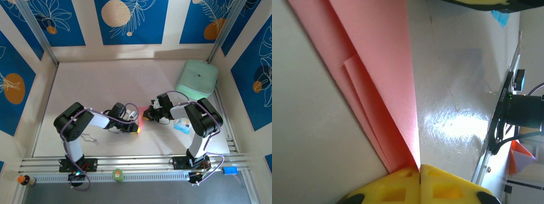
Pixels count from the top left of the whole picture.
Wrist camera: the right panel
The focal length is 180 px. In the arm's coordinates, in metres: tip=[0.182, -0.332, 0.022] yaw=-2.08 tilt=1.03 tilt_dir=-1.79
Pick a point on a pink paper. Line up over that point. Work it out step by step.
Pink paper: at (381, 67)
Going straight down, the gripper lands at: (407, 169)
Gap right in the image ≈ -0.019 m
Gap up in the image ≈ 0.055 m
Image right, in the arm's axes = (cos(yaw), sin(yaw)) = (cos(-2.08), sin(-2.08)) = (-0.487, -0.873)
Image up, in the arm's axes = (-sin(yaw), cos(yaw)) = (0.873, -0.487)
Move = gap right × image right + gap up × image up = -0.019 × (-0.487, -0.873) + 0.055 × (0.873, -0.487) = (0.057, -0.010) m
New position = tip + move = (0.182, -0.332) + (0.057, -0.010) = (0.239, -0.342) m
Length of the move = √(0.057² + (-0.010)²) = 0.058 m
Already lined up (within 0.02 m)? 0.058 ≥ 0.02, so no
